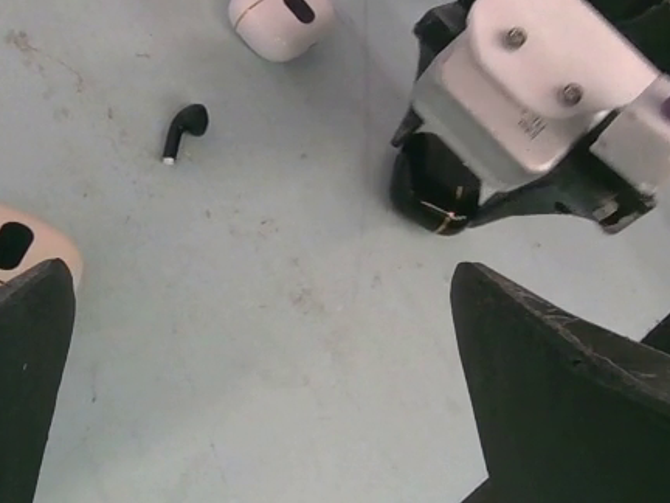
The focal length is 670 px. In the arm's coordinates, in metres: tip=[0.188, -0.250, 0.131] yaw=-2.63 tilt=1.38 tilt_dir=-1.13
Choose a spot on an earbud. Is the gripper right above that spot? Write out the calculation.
Earbud: pixel (193, 117)
Spot straight below the gripper: (144, 391)
Gap right in the image ≈ 0.008 m
Gap up in the image ≈ 0.119 m
Image right, in the arm's axes = (cos(yaw), sin(yaw)) = (cos(-2.63), sin(-2.63)) = (-0.872, -0.490)
Image up, in the arm's axes = (-sin(yaw), cos(yaw)) = (0.490, -0.872)
Move = gap right × image right + gap up × image up = 0.008 × (-0.872, -0.490) + 0.119 × (0.490, -0.872) = (0.051, -0.108) m
Goal = tip + move = (0.188, -0.250) + (0.051, -0.108) = (0.239, -0.358) m
Length of the move = √(0.051² + (-0.108)²) = 0.119 m
Lined up (within 0.02 m)? 0.119 ≥ 0.02, so no
